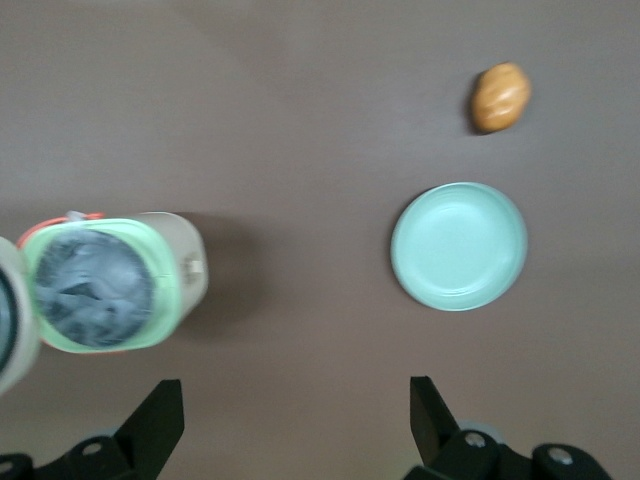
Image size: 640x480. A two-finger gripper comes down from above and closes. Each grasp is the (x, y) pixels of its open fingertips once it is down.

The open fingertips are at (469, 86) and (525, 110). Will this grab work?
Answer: Yes

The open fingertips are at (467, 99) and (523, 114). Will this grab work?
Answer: Yes

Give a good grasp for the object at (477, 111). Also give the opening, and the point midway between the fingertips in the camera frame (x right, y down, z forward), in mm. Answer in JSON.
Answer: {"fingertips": [[469, 88], [524, 112]], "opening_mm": 87, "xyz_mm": [247, -201, 548]}

